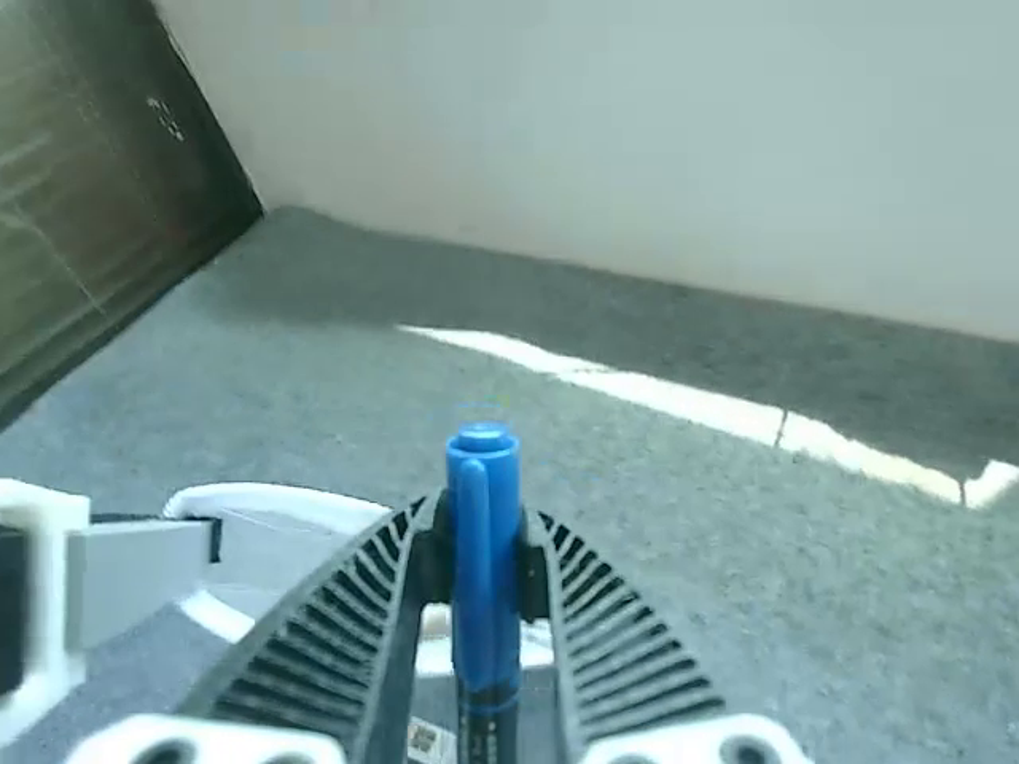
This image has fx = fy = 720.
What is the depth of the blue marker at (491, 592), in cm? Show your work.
Actual span ≈ 1.1 cm
Opposite edges: (454, 594), (516, 592)
Span in the image = √((516 − 454)² + (594 − 592)²) = 62 px
Distance from the camera = focal length × actual span / span in the image = 720 × 1.1 / 62 = 12.8 cm
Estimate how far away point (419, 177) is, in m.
0.627
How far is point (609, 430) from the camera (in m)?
0.467
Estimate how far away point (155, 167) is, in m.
0.699
